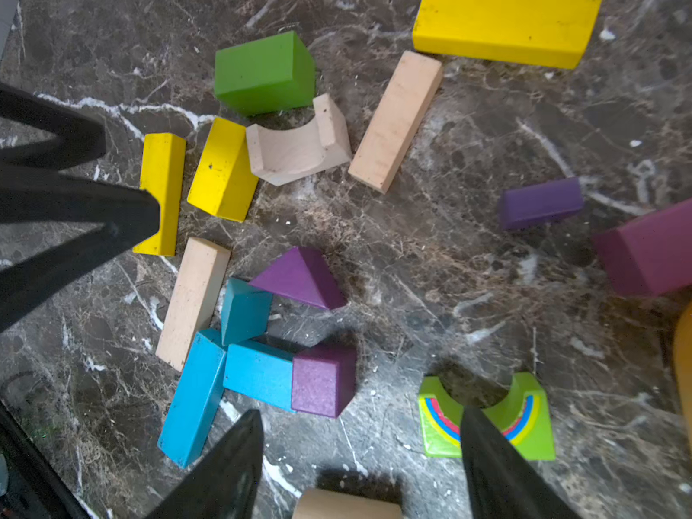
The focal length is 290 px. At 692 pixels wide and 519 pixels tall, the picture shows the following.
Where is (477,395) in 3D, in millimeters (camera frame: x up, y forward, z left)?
(-72, 162, -75)

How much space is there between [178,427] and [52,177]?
192 mm

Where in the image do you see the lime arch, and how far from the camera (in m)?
[437, 427], 0.141 m

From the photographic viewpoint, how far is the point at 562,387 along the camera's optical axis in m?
0.148

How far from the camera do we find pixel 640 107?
14.0 cm

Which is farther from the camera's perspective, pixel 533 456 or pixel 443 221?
pixel 443 221

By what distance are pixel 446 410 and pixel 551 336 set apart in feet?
0.221

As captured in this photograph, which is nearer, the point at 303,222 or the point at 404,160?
the point at 404,160

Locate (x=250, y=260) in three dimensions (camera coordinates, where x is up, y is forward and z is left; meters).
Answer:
(0.000, 0.220, 0.071)

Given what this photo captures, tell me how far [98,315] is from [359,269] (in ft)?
0.834

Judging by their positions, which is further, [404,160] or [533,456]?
[404,160]

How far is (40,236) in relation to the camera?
0.312 metres

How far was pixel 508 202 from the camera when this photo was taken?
0.134 meters

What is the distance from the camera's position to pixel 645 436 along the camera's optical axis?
13.5 centimetres

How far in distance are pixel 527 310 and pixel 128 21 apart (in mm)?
401

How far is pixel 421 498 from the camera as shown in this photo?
0.170m

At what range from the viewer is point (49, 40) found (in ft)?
1.057

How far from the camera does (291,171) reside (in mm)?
196
